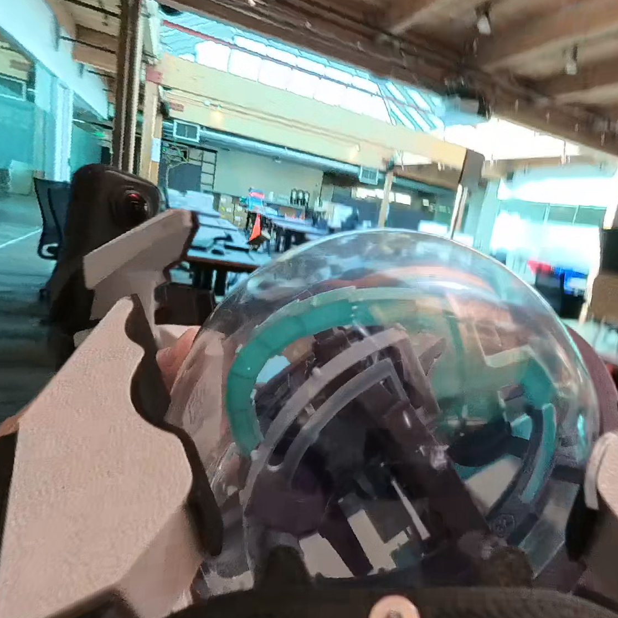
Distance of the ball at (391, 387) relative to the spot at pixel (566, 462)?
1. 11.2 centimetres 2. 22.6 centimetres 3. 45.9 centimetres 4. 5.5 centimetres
4. 5.5 centimetres
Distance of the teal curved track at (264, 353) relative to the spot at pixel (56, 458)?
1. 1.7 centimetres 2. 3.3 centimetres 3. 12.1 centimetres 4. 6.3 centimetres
4. 6.3 centimetres
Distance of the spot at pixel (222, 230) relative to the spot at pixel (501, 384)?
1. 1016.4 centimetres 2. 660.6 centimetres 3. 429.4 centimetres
3. 429.4 centimetres
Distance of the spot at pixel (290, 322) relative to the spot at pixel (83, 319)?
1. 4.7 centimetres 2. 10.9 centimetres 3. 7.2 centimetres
2. 10.9 centimetres
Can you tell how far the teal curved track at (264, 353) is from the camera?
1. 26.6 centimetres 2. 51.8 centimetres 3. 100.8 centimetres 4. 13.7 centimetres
4. 13.7 centimetres
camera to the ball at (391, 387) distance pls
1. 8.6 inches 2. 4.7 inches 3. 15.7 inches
2. 4.7 inches
